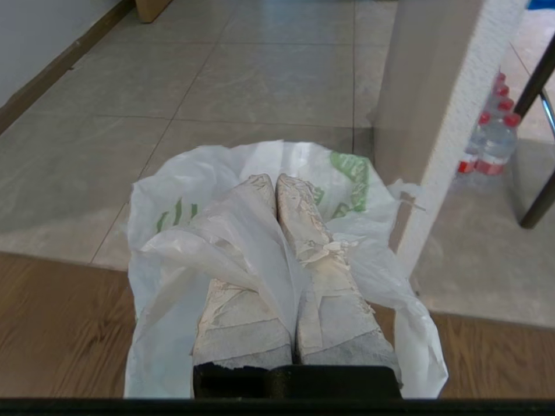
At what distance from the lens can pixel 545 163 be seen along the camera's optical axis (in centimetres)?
109.4

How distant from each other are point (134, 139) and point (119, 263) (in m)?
0.496

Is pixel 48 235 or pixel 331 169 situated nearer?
pixel 331 169

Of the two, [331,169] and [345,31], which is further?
[345,31]

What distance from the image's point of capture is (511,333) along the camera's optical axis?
76.3 centimetres

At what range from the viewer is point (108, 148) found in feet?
3.829

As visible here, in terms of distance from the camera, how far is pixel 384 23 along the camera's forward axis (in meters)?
1.772

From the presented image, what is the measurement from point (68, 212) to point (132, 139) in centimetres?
33.8

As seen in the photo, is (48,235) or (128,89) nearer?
(48,235)

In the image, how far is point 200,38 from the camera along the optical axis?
1734 mm

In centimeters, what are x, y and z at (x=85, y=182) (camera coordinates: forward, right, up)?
(105.8, -56.8, 7.5)

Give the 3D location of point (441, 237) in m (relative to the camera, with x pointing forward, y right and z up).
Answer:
(0.920, 0.379, -0.070)

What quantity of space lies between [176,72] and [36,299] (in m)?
1.047

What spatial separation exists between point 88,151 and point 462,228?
43.01 inches

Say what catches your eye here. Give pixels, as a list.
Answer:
- trash bag (227, 242)

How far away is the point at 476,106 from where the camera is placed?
468 mm

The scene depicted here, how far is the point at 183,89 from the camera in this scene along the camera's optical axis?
4.619 ft

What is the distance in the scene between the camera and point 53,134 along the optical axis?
4.016ft
